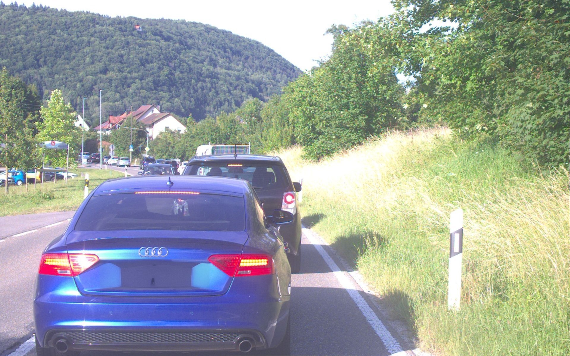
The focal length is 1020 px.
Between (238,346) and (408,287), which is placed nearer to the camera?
(238,346)

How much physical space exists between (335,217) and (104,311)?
61.6ft

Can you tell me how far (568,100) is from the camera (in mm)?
17073

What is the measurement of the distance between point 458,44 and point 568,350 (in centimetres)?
2083

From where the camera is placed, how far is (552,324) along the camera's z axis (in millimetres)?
8820

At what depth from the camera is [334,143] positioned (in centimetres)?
5854

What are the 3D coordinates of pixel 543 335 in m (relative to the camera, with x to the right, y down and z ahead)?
(2.03, 1.25, 7.94)

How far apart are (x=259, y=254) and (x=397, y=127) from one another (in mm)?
52619

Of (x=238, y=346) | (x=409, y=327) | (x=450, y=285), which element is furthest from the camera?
(x=450, y=285)

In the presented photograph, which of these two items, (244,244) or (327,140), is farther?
(327,140)

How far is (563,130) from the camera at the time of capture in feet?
69.0

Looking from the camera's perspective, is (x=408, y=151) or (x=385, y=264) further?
(x=408, y=151)

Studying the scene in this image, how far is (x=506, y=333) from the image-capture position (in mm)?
8206

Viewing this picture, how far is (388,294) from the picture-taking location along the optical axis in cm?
1156

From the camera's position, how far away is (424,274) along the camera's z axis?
11709mm

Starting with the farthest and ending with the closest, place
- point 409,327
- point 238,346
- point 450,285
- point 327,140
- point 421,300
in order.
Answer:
point 327,140, point 450,285, point 421,300, point 409,327, point 238,346

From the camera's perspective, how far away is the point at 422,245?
15.8 metres

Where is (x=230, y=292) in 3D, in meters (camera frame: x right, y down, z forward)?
(-0.34, 0.76, 6.56)

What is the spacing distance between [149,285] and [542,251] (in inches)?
255

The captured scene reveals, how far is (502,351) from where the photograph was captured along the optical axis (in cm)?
766

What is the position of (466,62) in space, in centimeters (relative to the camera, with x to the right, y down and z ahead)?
(441, -267, 2443)

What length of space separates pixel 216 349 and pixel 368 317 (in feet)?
12.3

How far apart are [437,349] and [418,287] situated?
284 cm
